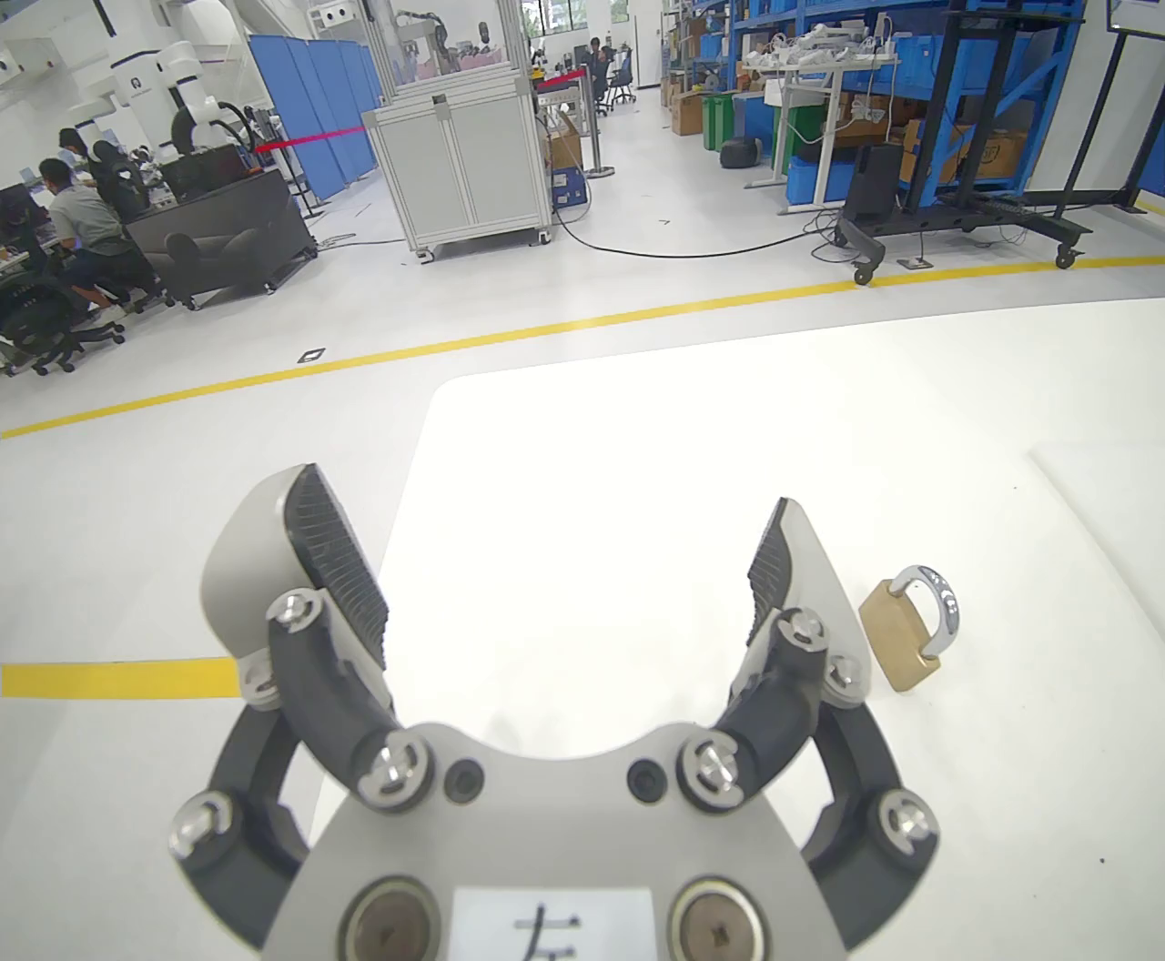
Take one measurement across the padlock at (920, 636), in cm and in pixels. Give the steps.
Physical size: about 4.3 cm
Edges: (889, 579), (937, 668)
Size in pixels = sqrt((937 - 889)^2 + (668 - 579)^2) = 101 px
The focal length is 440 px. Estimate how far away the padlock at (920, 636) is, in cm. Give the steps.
Depth = focal length * physical size / size in pixels = 440 * 4.3 / 101 = 18.7 cm
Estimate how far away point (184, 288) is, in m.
2.962
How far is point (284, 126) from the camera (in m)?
4.689
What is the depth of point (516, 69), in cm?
230.7
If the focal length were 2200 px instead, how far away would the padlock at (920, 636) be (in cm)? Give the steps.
Depth = focal length * physical size / size in pixels = 2200 * 4.3 / 101 = 93.7 cm
